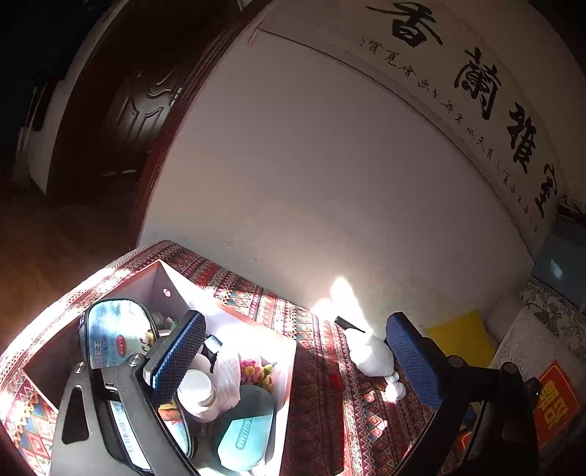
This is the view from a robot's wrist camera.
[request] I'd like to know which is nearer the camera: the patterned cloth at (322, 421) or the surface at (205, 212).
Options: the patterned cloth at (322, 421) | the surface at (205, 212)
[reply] the patterned cloth at (322, 421)
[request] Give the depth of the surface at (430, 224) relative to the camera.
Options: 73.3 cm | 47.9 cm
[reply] 73.3 cm
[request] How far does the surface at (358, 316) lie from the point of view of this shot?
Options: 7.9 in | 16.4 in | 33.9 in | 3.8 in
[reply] 33.9 in
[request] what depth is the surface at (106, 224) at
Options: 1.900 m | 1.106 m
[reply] 1.106 m
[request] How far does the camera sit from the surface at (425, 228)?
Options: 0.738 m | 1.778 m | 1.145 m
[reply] 0.738 m
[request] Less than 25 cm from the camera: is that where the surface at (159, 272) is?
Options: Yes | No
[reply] No
